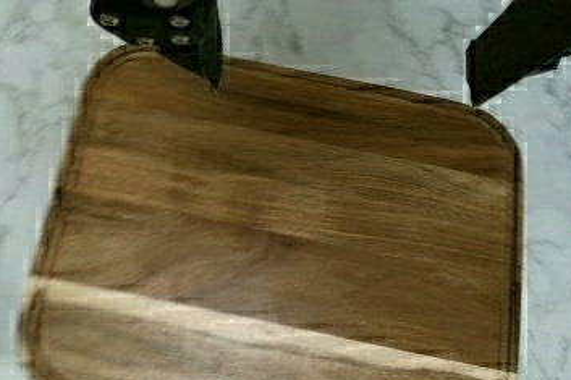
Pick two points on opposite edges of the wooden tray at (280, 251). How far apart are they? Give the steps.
Actual size ≈ 38.8 cm
Edges: (49, 218), (518, 218)
Size in pixels = 518 − 49 = 469 px
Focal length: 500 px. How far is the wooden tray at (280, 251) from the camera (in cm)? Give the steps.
Depth = focal length × actual size ÷ size in pixels = 500 × 38.8 ÷ 469 = 41.4 cm
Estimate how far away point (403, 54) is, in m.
0.458
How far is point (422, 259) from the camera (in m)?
0.411
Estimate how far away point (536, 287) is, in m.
0.418
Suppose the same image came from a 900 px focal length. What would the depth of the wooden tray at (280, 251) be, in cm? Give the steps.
Depth = focal length × actual size ÷ size in pixels = 900 × 38.8 ÷ 469 = 74.5 cm
